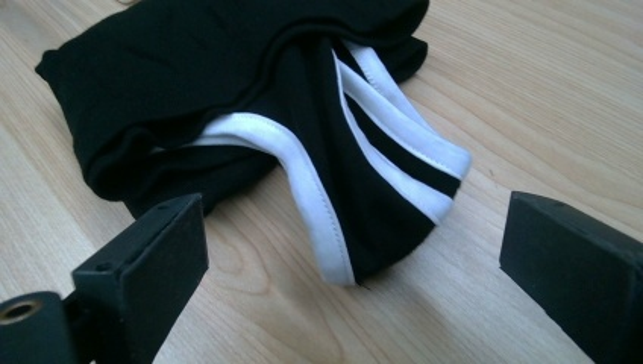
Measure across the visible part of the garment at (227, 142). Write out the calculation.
Real size ≈ 13.7 cm
Edges: (75, 142), (449, 142)
Apparent size = 449 − 75 = 374 px
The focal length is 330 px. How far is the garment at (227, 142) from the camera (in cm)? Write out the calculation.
Distance from the camera = focal length × real size ÷ apparent size = 330 × 13.7 ÷ 374 = 12.1 cm
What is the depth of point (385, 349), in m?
0.116
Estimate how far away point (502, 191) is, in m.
0.145
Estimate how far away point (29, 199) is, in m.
0.147
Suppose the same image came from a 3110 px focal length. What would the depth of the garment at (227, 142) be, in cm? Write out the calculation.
Distance from the camera = focal length × real size ÷ apparent size = 3110 × 13.7 ÷ 374 = 113.9 cm
